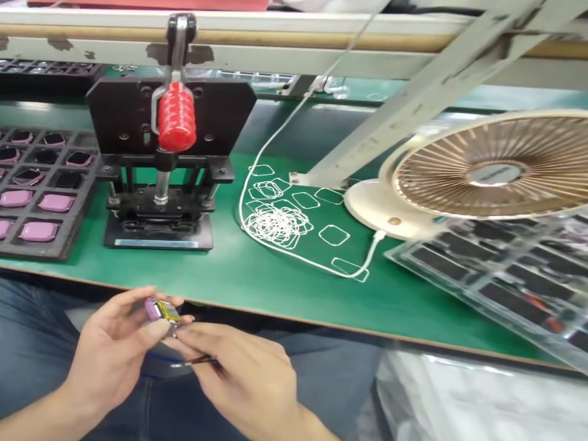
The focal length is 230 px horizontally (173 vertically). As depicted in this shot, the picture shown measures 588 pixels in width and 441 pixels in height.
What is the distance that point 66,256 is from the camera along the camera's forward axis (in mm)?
215

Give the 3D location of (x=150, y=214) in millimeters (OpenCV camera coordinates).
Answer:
(-165, -10, 273)

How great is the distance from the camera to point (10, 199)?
0.197 m

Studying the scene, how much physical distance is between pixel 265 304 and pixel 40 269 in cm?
31.6

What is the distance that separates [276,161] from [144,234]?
366mm

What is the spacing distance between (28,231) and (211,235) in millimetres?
267

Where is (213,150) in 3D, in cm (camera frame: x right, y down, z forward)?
(-7.4, -10.5, 26.3)

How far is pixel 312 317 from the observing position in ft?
1.186

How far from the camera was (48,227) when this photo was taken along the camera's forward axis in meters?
0.208

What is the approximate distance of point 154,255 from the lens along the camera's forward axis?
0.977ft

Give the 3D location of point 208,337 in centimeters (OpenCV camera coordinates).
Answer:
(-6.4, 14.0, 20.9)

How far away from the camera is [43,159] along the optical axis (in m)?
0.262

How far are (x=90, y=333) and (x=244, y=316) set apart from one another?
0.432 m

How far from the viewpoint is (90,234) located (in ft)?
0.881

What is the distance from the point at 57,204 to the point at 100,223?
80 millimetres

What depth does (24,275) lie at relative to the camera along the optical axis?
307 millimetres

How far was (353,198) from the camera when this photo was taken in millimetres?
514

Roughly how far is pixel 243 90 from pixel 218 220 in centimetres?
24.0
